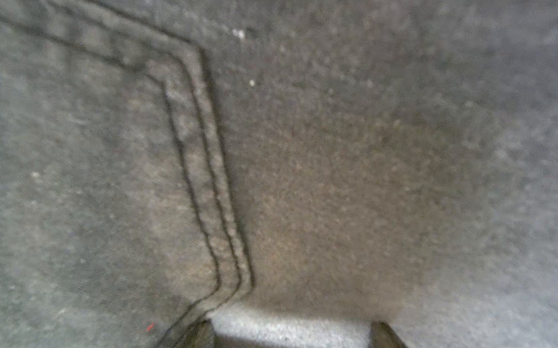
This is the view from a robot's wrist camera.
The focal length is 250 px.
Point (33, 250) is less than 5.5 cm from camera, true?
no
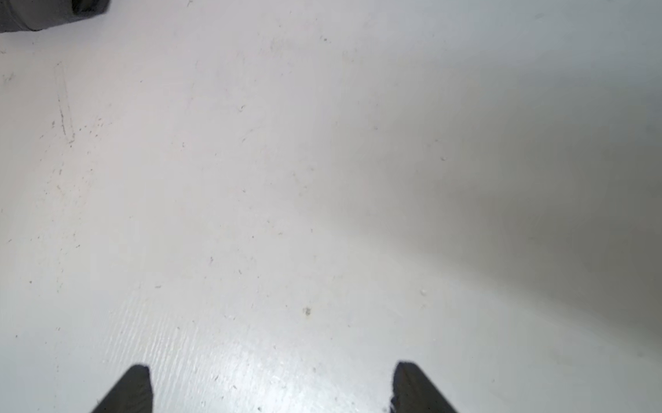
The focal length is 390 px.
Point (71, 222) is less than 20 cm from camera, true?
no
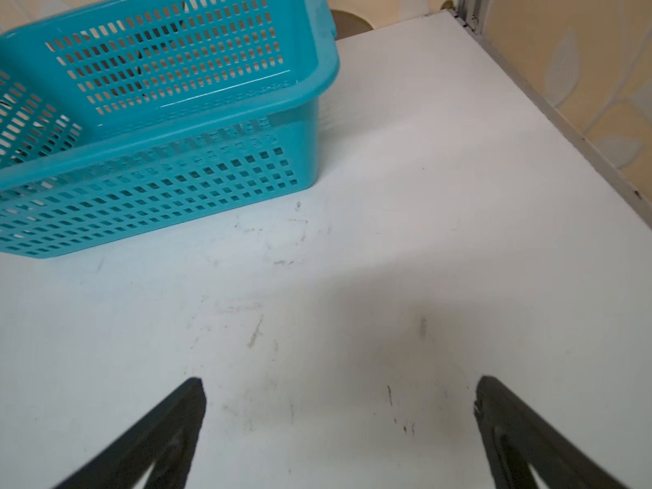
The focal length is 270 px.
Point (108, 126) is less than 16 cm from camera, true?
no
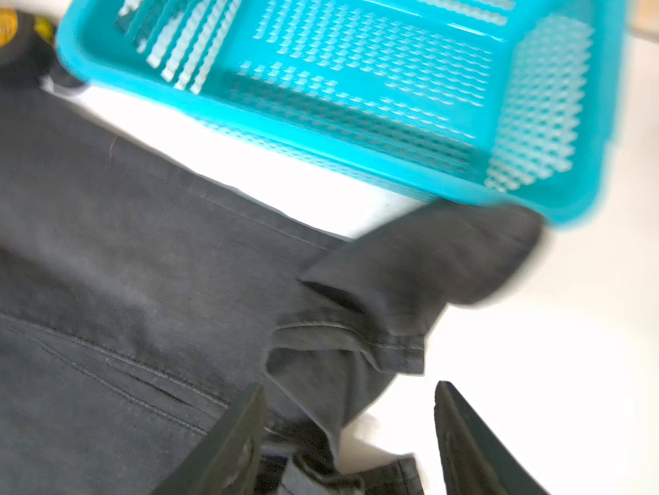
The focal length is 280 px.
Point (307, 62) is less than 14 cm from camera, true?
no
